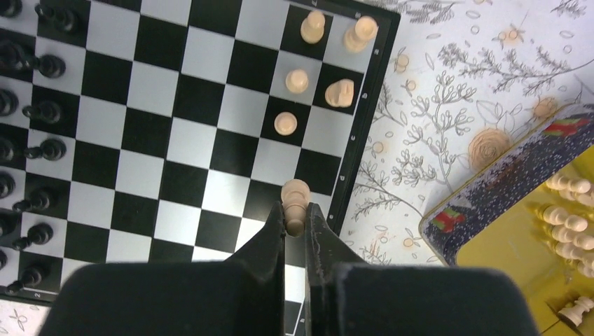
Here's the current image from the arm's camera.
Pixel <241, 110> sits 21.9 centimeters from the camera.
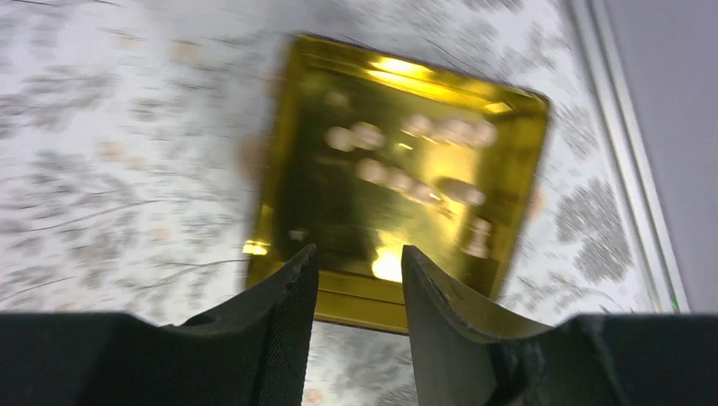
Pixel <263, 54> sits 25.7 centimeters from the camera.
